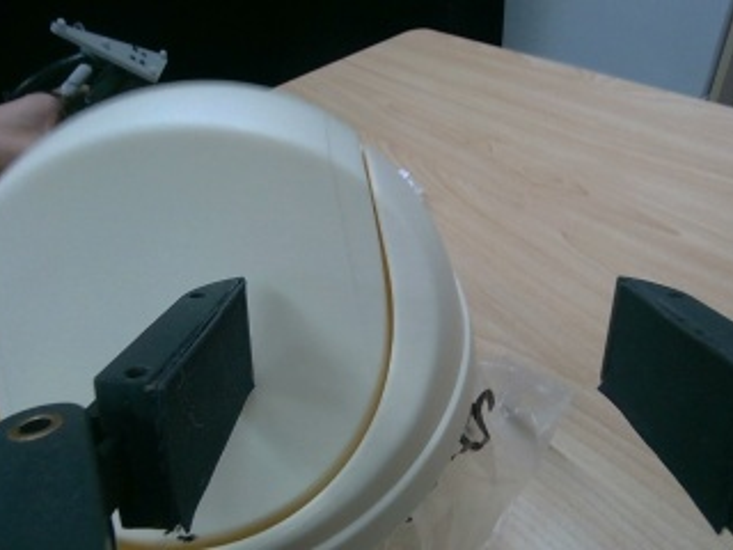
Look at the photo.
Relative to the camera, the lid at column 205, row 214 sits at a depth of 11.1 cm.
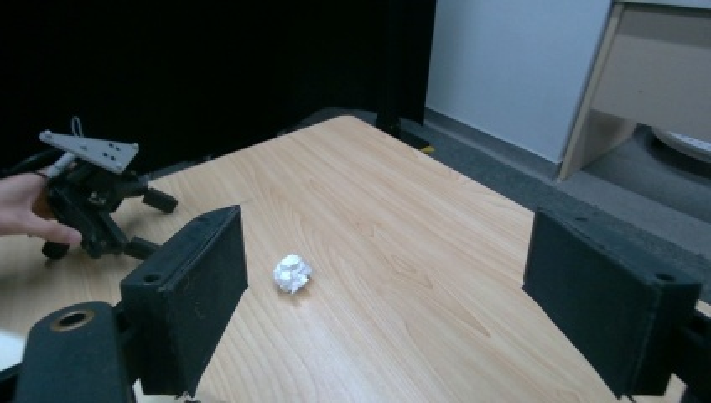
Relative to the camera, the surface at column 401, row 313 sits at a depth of 35.5 cm.
